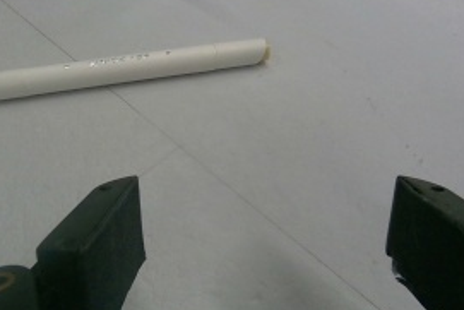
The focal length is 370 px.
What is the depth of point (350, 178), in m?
0.16
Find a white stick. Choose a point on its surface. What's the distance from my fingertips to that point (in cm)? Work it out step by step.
Where the fingertips would meet: pixel (261, 200), depth ≈ 11.2 cm
White stick: pixel (113, 69), depth ≈ 17.7 cm
Ahead = object depth - fingertip depth = 17.7 - 11.2 = 6.5 cm
Right of the fingertips ≈ -6.5 cm
Down from the fingertips ≈ -5.9 cm
Straight-line distance = √(ahead² + right² + down²) = √(6.5² + (-6.5)² + (-5.9)²) = 10.9 cm
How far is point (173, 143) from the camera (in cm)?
16.7
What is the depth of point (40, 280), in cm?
6.4
